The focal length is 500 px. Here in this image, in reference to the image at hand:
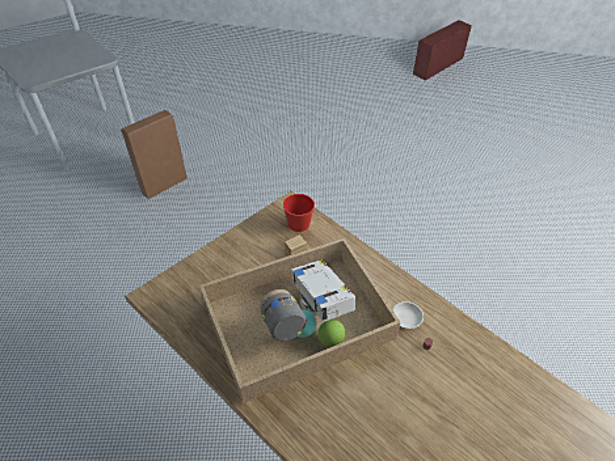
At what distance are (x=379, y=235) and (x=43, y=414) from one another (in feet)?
4.932

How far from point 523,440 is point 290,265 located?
70.0cm

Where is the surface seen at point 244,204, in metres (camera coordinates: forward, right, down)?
(2.467, -0.305, -0.123)

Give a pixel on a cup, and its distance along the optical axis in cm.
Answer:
(299,207), 149.0 cm

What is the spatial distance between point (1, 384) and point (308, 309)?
49.86 inches

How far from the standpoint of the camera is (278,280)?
133.9cm

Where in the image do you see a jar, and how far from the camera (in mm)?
[282,314], 1095 mm

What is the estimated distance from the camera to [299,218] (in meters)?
1.412

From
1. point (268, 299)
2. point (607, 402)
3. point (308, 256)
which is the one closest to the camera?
point (268, 299)

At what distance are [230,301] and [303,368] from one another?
29.0cm

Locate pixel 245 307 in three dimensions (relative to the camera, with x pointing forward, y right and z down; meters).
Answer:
(1.280, -0.157, 0.197)

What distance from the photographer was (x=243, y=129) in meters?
2.898

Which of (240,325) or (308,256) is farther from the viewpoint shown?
(308,256)

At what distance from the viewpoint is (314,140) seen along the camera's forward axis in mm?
2837

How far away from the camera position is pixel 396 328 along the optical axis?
117.6cm

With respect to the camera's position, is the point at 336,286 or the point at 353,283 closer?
the point at 336,286

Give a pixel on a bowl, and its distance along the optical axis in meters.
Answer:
(408, 314), 1.263 meters

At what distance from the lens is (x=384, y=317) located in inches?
48.32

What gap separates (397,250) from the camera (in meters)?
2.271

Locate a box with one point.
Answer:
(323, 290)

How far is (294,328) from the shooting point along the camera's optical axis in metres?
1.124
